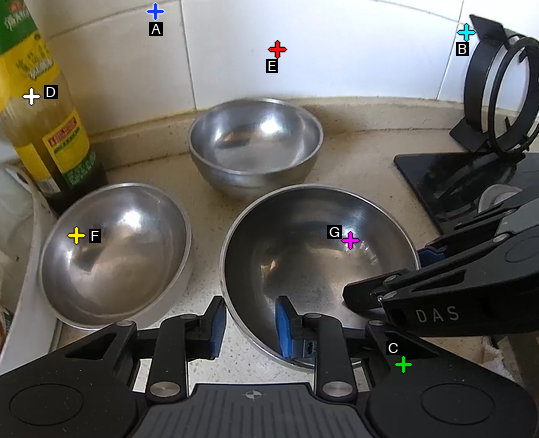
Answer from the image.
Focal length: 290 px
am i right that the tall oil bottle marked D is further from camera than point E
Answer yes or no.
no
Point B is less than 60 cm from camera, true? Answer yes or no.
yes
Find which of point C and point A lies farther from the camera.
point A
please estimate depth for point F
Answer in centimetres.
18.2 cm
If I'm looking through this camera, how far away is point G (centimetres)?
17.9 cm
